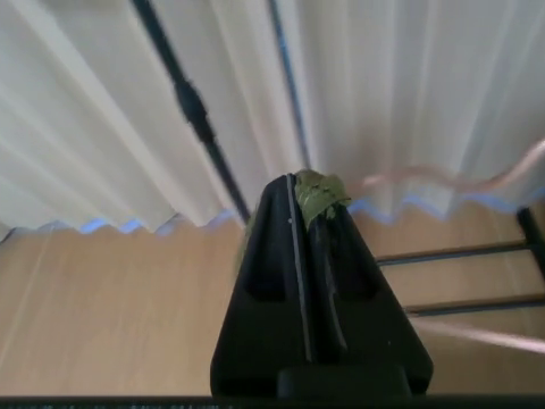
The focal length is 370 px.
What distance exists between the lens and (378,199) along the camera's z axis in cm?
110.9

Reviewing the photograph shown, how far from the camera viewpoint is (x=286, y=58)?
0.70 meters

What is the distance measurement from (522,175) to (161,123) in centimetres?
96.5

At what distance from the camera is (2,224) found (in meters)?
1.46

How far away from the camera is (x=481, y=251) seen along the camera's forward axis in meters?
1.08

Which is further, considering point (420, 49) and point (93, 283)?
point (93, 283)

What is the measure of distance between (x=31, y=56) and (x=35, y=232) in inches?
37.61

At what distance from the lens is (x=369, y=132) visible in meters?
0.89

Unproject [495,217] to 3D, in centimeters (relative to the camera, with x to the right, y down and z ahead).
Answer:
(67.9, 3.9, 112.5)

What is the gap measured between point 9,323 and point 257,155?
1.09 meters

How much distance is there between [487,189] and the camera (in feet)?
3.37

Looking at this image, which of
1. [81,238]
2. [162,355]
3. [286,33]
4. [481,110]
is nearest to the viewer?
[286,33]

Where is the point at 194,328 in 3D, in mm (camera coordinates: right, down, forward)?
(-243, 386, 1148)

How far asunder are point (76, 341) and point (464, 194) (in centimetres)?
132.5

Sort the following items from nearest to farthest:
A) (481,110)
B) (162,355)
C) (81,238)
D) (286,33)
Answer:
(286,33), (481,110), (162,355), (81,238)

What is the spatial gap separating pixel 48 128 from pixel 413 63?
86.5cm

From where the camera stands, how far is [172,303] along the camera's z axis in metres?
1.21

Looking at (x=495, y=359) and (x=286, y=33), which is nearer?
(x=286, y=33)

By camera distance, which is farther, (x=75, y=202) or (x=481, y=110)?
(x=75, y=202)

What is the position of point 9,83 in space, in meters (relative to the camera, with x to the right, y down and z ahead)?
(-0.569, -0.262, 0.789)

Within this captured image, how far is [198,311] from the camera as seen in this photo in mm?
1173

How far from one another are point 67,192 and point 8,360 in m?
0.60

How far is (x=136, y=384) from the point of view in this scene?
1098 millimetres
